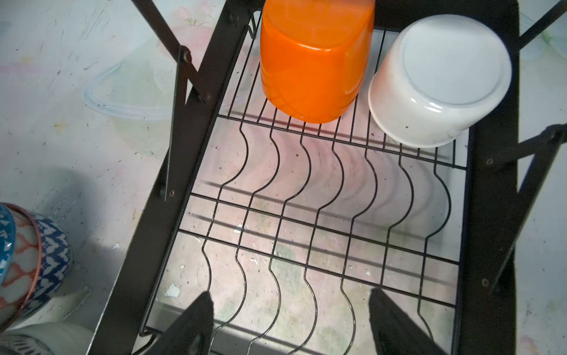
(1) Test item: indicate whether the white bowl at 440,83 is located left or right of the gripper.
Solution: right
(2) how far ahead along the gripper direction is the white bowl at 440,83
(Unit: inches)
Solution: 4.8 inches
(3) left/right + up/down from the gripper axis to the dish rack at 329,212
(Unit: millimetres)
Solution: right 46 millimetres, down 35 millimetres
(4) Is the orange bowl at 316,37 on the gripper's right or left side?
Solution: right
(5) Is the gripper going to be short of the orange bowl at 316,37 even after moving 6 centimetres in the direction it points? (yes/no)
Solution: yes
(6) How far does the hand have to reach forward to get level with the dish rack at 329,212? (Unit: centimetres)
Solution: 12.0 centimetres
